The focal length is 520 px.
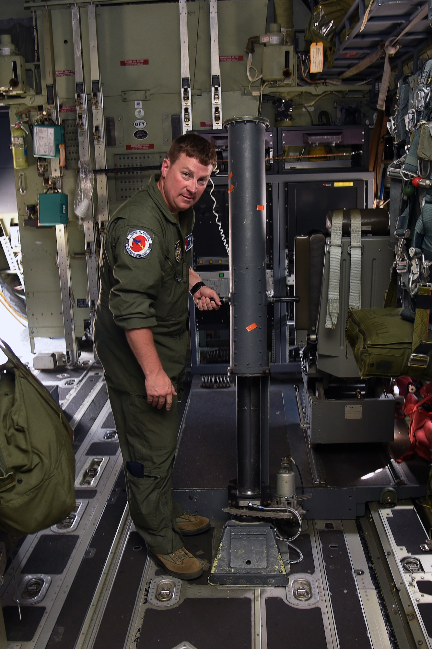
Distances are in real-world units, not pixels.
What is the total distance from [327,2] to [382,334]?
4.08 meters

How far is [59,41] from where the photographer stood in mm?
5812

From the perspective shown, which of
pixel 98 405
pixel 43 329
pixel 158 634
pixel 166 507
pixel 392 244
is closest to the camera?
pixel 158 634

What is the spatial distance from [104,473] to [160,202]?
2.17 m

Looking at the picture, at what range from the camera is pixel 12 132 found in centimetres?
599

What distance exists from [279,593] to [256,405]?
0.95 m

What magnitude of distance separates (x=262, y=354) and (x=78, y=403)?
2.78 metres

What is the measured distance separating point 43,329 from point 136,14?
150 inches

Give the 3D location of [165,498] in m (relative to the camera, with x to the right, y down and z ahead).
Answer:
(-0.27, 0.92, 2.73)

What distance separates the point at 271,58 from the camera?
5422 mm

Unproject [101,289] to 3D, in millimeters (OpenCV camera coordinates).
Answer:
(-589, -177, 2654)

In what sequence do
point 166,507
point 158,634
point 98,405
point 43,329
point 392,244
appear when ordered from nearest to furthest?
point 158,634 → point 166,507 → point 392,244 → point 98,405 → point 43,329

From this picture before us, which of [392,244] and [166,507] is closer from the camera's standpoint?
[166,507]

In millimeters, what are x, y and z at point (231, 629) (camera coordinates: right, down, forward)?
(71, 1385, 2348)

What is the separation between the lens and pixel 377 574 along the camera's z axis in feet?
8.73

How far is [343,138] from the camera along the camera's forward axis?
5.15 m

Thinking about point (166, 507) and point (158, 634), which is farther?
point (166, 507)

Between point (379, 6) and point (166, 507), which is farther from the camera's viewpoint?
point (379, 6)

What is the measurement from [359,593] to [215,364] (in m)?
3.09

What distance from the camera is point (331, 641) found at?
7.40 ft

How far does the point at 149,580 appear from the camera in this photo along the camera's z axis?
268cm

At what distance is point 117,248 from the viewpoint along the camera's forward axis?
2348 millimetres

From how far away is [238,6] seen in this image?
556 centimetres
